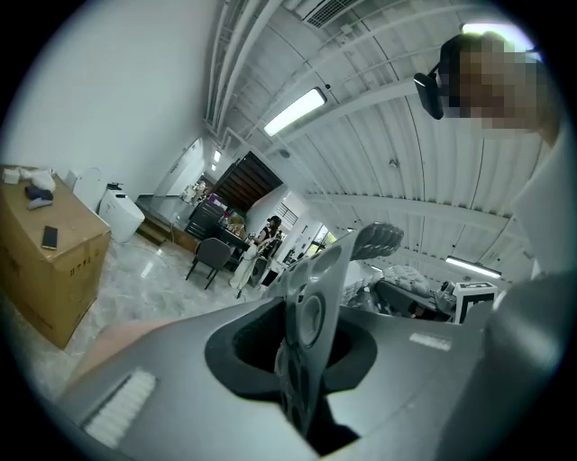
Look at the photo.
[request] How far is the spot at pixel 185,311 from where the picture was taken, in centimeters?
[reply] 115.2 centimeters
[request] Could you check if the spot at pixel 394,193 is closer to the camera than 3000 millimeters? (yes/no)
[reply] yes
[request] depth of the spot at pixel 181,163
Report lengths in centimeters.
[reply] 310.7 centimeters
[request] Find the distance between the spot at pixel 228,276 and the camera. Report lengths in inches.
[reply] 106.5 inches
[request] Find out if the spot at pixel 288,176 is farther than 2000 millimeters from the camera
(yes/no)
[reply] yes
